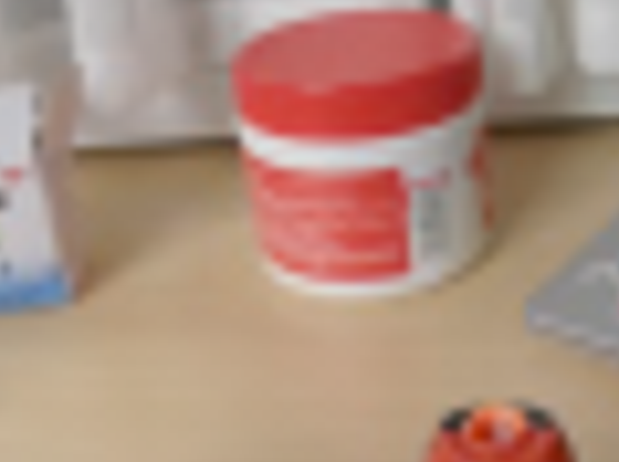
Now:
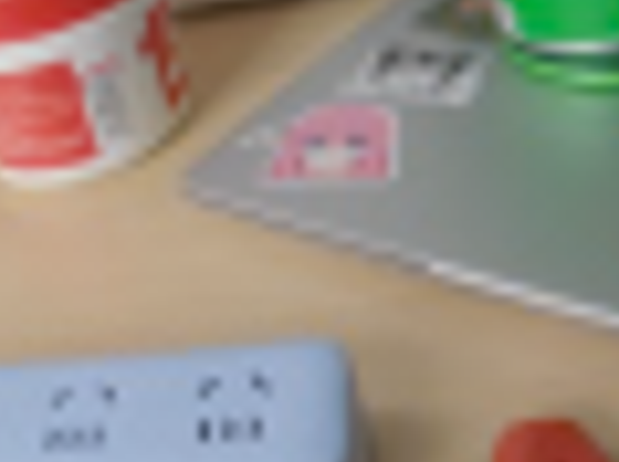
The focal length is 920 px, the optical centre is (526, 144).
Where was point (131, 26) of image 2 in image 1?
[461, 141]
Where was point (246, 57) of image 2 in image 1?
[542, 184]
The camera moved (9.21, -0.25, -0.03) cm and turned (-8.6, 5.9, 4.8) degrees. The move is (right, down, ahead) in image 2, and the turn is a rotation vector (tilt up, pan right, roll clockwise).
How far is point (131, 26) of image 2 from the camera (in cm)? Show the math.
Same point in image 1: (461, 141)
Lens distortion: too large to triangulate
Depth ≈ 32.7 cm
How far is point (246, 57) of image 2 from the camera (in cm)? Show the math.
Same point in image 1: (542, 184)
Lens distortion: too large to triangulate
Depth ≈ 41.4 cm
